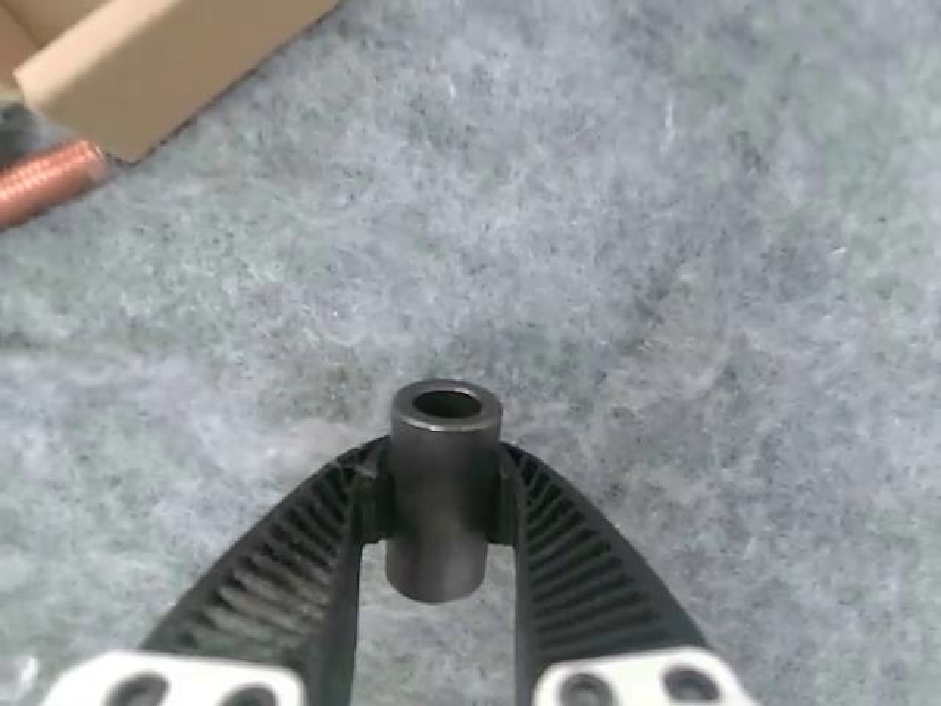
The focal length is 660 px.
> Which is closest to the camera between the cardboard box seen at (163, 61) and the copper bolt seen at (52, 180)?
The cardboard box
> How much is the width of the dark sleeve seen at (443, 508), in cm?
1.7cm
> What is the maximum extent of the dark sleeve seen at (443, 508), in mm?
41mm
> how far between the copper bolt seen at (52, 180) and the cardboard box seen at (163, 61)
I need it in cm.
4.1cm
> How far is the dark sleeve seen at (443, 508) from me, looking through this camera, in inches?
4.5in
